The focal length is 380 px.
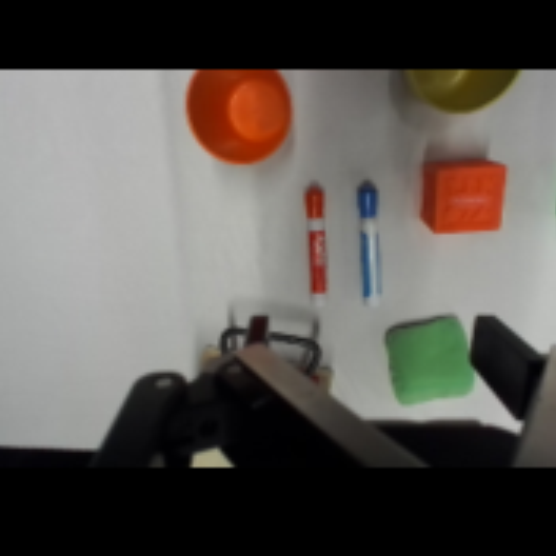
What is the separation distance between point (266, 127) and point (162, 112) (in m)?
0.102

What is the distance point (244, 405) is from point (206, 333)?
1.183 ft

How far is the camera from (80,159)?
39.4cm

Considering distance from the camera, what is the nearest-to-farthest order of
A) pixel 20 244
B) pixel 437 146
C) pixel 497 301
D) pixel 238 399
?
pixel 238 399
pixel 437 146
pixel 497 301
pixel 20 244

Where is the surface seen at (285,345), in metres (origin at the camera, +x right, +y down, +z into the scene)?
(0.010, 0.078, 0.440)

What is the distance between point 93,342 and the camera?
475 mm

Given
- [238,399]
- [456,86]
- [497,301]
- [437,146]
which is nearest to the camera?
[238,399]

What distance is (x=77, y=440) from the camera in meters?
0.537

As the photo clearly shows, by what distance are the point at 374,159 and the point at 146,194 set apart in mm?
231

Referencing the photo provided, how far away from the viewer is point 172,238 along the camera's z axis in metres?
0.412

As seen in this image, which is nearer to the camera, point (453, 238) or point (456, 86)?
point (456, 86)

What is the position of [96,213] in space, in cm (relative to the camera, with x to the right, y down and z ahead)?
(-19.2, -6.9, 41.3)

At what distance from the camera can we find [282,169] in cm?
37.1

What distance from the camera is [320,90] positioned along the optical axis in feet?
1.121

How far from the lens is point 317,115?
349 millimetres

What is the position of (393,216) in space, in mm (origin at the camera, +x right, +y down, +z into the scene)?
(114, -61, 373)

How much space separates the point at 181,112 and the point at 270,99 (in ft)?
0.284

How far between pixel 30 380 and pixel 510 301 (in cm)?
58.4

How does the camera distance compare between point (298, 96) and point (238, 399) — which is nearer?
point (238, 399)

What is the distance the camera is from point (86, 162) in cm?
39.4

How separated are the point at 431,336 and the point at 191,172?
296 millimetres

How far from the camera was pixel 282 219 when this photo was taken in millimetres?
389

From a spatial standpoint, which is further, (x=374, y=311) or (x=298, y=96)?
(x=374, y=311)
